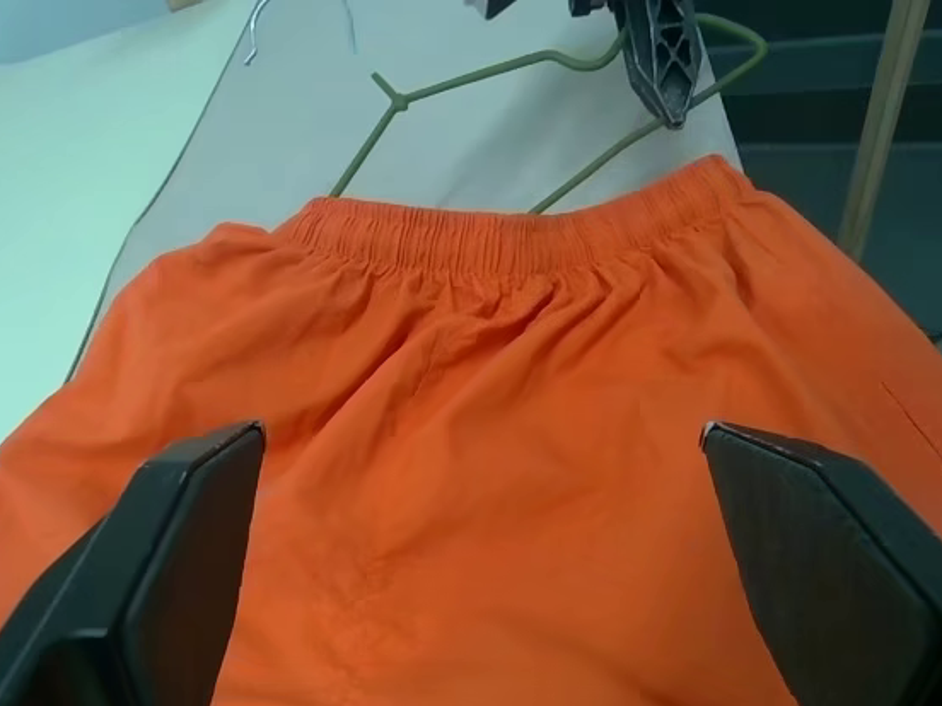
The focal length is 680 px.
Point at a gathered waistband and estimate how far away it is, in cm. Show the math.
Pixel: (381, 234)
Endpoints: (311, 247), (733, 201)
Size in the image = √((733 − 311)² + (247 − 201)²) = 424 px
Actual size ≈ 18.9 cm
Distance from the camera = focal length × actual size / size in the image = 680 × 18.9 / 424 = 30.3 cm
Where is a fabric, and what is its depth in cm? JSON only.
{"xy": [492, 587], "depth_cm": 23.1}
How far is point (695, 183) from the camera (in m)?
0.285
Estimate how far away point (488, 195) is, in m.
0.375
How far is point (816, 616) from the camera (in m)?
0.077
